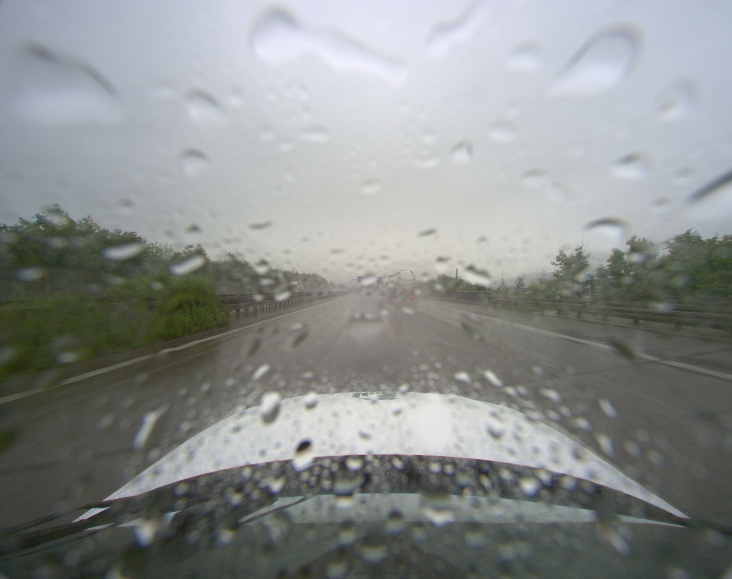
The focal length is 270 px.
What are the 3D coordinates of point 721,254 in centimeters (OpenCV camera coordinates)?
(1482, -139, 1157)

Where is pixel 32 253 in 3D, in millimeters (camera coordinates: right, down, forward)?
(-29319, -2966, 23711)

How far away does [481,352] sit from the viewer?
6467 mm

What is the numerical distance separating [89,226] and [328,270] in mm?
37107

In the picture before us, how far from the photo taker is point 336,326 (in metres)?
60.0

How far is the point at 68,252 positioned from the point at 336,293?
132ft

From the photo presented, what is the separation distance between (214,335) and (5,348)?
6229 millimetres

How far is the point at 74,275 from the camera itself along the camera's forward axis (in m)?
25.6

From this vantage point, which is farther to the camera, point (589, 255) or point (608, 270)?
point (589, 255)

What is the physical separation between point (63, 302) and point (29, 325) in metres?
1.97

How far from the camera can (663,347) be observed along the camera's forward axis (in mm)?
6660

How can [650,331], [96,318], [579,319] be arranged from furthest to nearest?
[579,319] → [650,331] → [96,318]

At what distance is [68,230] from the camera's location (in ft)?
87.5

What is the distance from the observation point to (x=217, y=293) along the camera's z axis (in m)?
12.4

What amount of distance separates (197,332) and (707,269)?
20.2 m

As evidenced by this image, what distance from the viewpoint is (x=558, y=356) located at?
5925 millimetres

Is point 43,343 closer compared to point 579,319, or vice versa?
point 43,343

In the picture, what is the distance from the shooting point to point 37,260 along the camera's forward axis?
80.3 ft

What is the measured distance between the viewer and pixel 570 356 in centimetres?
586

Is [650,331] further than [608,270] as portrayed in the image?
No

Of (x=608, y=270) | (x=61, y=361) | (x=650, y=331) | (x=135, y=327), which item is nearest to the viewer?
(x=61, y=361)

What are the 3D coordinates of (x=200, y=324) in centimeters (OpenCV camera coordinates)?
(-635, 136, 1018)

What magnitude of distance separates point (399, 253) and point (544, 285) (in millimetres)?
16104
